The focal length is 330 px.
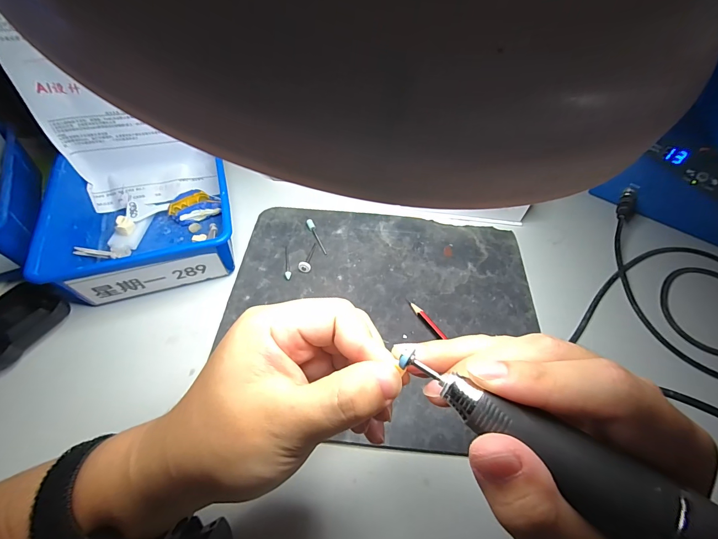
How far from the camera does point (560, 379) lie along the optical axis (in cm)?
11.2

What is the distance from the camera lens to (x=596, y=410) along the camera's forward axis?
107 mm

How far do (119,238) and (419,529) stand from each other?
36.9cm

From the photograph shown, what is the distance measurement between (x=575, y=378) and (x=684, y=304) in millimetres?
350

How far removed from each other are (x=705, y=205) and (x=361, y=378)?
485 millimetres

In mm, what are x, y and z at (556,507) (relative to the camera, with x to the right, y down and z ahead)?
(61, 73, 101)

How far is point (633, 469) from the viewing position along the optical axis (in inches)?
4.04

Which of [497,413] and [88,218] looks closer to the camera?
[497,413]

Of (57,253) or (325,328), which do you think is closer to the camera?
(325,328)

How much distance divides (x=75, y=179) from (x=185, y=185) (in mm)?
101

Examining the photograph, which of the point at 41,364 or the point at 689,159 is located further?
the point at 689,159

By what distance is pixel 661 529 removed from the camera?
9.8 cm

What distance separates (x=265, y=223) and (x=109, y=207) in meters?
0.173

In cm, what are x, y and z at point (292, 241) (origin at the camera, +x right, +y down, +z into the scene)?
(-7.3, -3.1, 36.3)

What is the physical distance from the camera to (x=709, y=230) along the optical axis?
0.385 meters

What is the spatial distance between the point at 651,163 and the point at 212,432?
523 millimetres

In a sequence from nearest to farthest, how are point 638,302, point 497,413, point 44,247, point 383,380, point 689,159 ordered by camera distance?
1. point 497,413
2. point 383,380
3. point 44,247
4. point 638,302
5. point 689,159

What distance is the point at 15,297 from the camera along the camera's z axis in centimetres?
28.7

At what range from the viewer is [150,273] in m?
0.292

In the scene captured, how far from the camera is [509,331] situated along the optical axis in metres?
0.313

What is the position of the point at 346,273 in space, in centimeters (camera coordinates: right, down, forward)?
(-1.3, 0.4, 34.2)

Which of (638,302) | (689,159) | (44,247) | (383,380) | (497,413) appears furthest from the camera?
(689,159)

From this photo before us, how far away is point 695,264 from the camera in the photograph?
0.370 m
